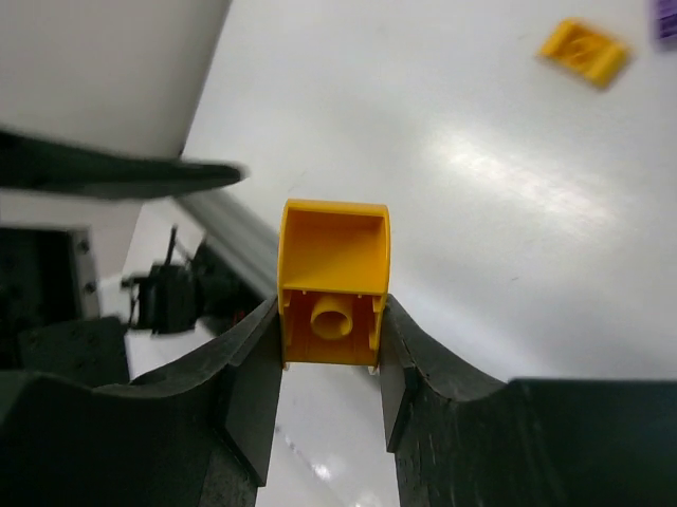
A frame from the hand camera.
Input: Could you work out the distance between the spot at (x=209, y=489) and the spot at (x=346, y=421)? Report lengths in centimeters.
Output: Around 42 cm.
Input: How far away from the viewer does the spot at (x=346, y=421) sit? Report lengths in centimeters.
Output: Around 46 cm.
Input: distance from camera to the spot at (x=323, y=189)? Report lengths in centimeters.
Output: Around 50 cm.
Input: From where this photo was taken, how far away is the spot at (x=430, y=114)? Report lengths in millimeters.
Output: Around 416 mm.
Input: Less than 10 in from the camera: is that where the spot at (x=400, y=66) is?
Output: No.
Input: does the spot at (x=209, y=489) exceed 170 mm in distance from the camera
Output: No.
